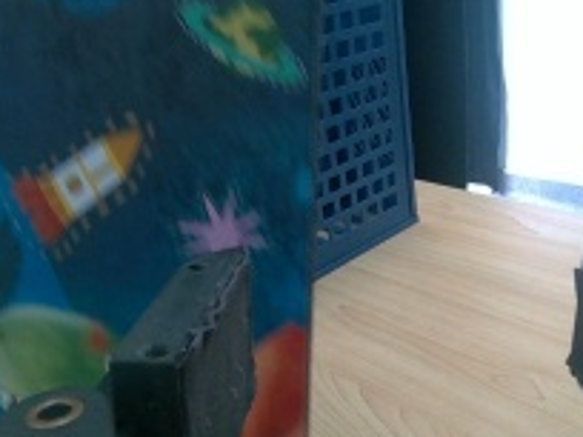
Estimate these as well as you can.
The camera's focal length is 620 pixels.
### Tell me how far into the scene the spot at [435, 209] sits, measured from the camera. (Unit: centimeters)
54.5 centimeters

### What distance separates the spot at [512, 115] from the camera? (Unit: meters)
1.874 meters

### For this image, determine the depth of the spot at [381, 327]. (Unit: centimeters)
39.2 centimeters

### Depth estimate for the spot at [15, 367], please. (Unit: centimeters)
18.4 centimeters

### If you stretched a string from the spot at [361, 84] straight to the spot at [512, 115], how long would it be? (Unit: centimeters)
157.4 centimeters

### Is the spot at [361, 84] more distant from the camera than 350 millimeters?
Yes

